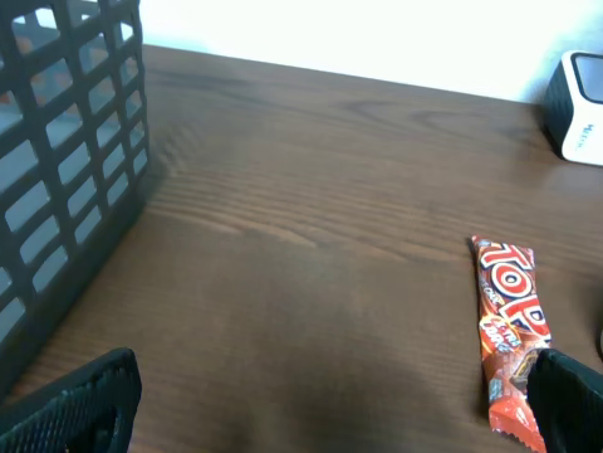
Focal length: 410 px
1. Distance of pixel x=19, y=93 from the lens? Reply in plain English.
Relative to the camera, pixel x=19, y=93 sits at a depth of 173 mm.
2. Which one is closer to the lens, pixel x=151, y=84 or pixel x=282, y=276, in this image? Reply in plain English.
Comparing pixel x=151, y=84 with pixel x=282, y=276, the nearer to the camera is pixel x=282, y=276.
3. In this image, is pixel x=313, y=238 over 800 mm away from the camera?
No
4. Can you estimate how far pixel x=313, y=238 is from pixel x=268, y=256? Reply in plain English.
As the crow flies, pixel x=268, y=256 to pixel x=313, y=238 is 41 mm.
